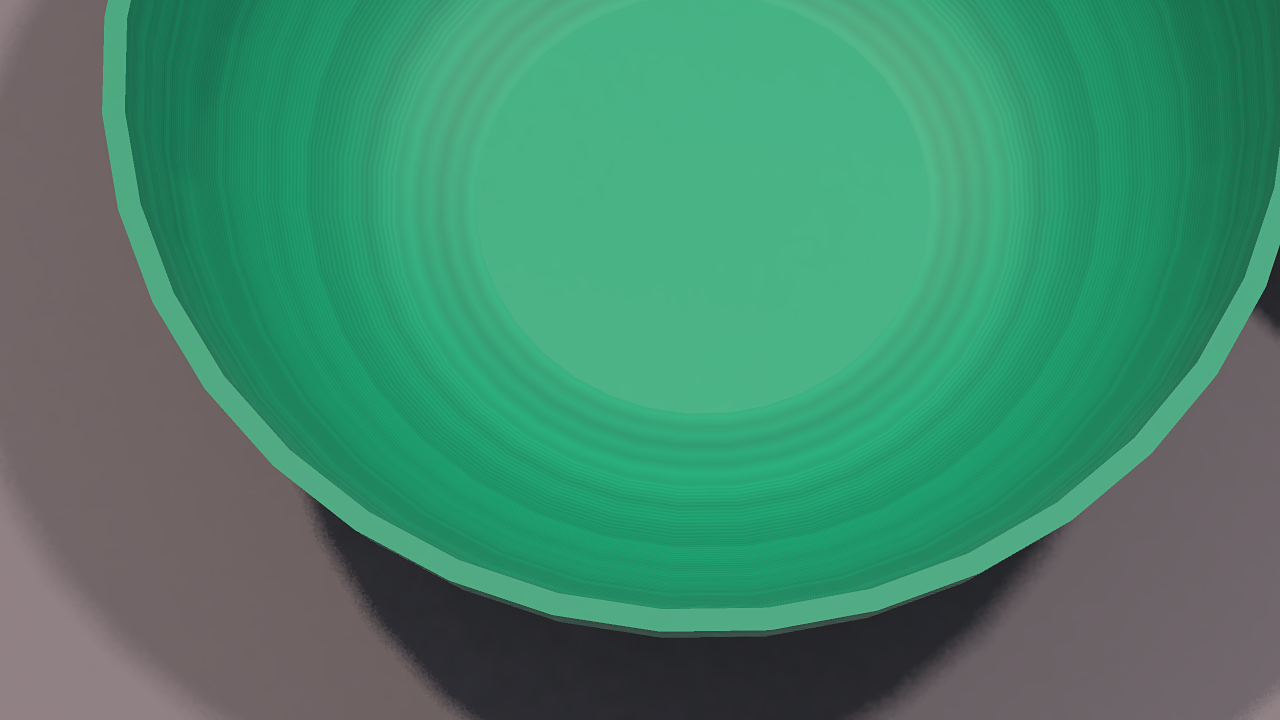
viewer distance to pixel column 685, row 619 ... 26.4 in
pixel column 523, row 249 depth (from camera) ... 29.3 in
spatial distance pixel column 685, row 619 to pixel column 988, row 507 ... 2.1 in
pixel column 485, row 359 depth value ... 29.0 in
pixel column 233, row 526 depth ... 28.9 in
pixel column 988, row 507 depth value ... 27.7 in
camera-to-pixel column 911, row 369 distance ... 28.9 in
